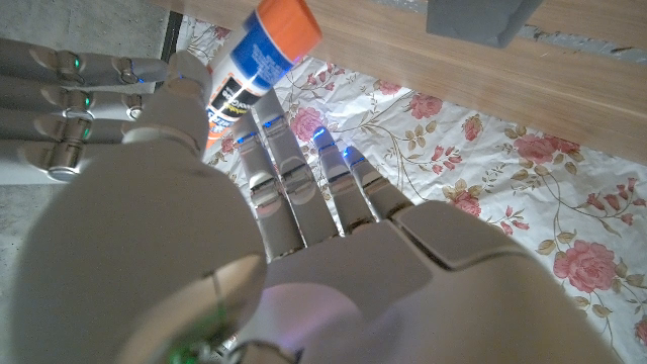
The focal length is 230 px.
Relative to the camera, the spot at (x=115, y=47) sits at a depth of 0.633 meters.
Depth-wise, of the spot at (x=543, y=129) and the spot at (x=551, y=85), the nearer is the spot at (x=551, y=85).
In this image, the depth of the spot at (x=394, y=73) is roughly 0.430 meters.
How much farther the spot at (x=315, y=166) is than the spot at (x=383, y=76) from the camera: 0.094 meters.
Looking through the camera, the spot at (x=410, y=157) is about 0.477 meters away.
